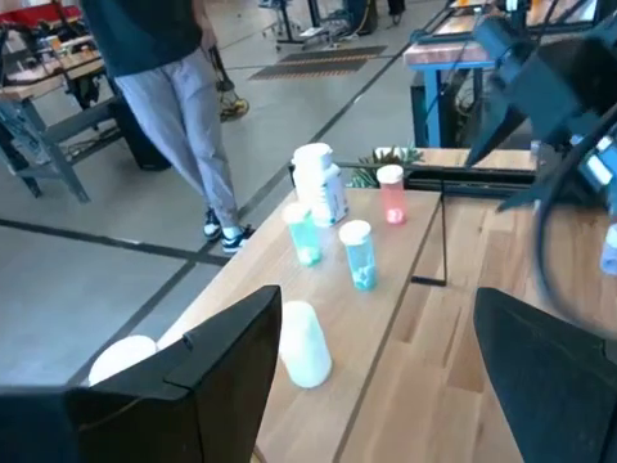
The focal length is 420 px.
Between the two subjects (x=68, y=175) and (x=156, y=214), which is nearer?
(x=156, y=214)

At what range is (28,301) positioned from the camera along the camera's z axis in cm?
218.2

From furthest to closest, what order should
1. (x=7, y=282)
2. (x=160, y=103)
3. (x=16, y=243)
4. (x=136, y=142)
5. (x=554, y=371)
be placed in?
(x=136, y=142) → (x=16, y=243) → (x=7, y=282) → (x=160, y=103) → (x=554, y=371)

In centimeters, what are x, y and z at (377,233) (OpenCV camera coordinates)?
(7.3, 0.2, 43.6)

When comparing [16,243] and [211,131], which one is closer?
[211,131]

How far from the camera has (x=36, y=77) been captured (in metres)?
2.701

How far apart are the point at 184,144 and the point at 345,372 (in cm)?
173.8

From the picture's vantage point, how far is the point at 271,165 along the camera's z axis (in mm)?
2851

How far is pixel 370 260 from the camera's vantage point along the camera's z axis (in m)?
0.363

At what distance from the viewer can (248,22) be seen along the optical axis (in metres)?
5.672

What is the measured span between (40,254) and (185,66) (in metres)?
1.582

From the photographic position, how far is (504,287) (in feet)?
1.709

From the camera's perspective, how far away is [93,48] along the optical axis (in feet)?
10.074

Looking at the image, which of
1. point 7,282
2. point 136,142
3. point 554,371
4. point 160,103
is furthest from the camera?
point 136,142

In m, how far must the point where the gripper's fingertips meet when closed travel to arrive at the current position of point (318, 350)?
0.191

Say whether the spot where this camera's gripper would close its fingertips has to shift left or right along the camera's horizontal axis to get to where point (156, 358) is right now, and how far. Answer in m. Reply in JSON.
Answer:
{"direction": "left", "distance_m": 0.045}

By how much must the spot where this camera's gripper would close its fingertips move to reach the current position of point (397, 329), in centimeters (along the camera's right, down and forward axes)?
(9.1, 10.3, 40.2)

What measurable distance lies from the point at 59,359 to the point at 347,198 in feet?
5.792

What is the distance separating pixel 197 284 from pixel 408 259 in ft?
5.651

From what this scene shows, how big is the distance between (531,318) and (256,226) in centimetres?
221.7

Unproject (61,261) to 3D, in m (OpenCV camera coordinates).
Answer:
(-1.362, 0.168, 2.428)

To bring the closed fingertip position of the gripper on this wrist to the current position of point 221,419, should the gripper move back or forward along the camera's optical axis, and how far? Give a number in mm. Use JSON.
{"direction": "back", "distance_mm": 40}

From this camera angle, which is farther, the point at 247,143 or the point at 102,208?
the point at 247,143

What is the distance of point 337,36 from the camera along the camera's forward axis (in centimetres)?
537.4

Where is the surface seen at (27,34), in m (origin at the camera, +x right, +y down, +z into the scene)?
(-1.827, -1.291, 2.898)

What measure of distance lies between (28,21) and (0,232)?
1.453m

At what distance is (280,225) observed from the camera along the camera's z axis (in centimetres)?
49.1
